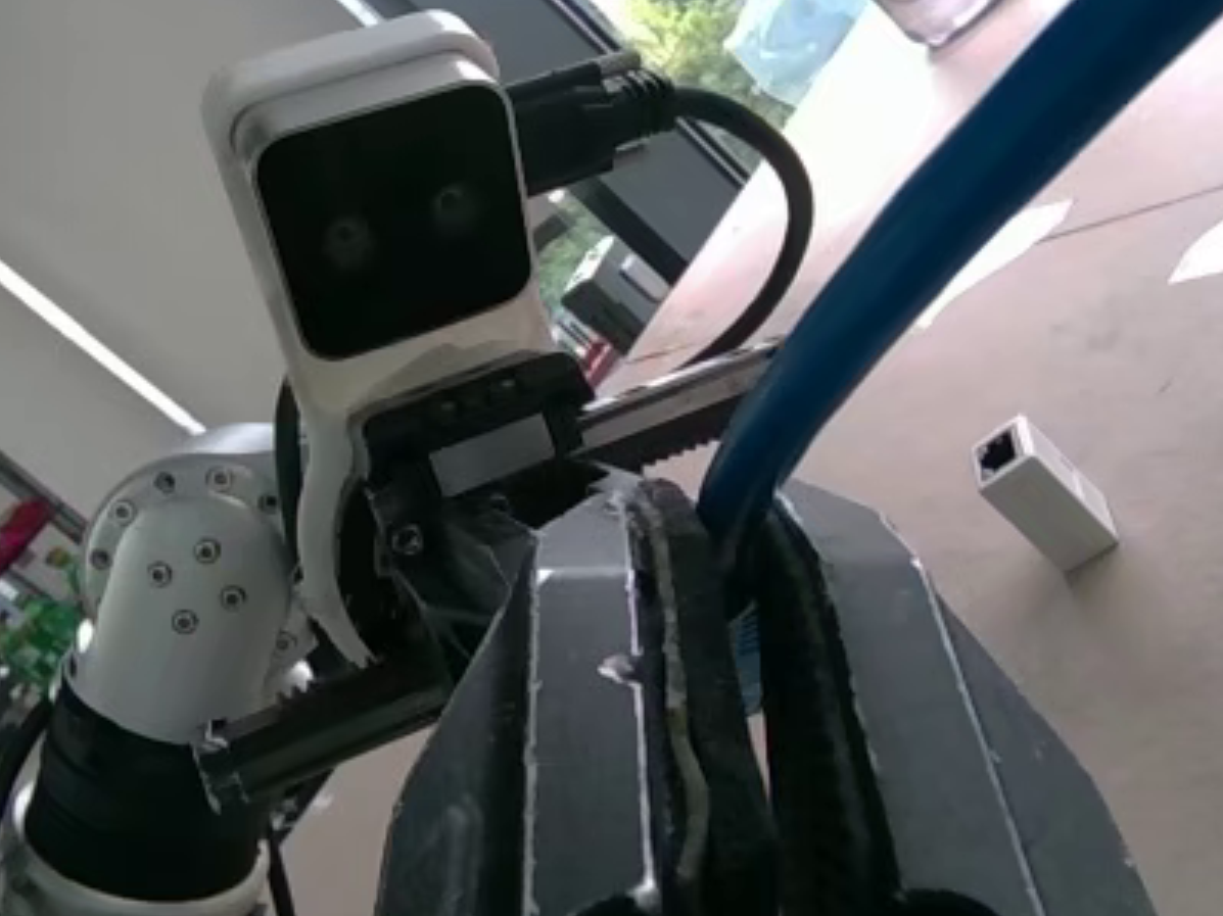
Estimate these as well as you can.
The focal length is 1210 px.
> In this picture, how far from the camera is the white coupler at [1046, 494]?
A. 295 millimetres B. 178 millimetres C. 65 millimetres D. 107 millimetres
A
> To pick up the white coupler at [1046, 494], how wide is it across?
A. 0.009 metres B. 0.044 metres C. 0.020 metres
C
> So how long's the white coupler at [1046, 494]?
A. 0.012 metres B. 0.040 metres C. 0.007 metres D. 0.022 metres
B
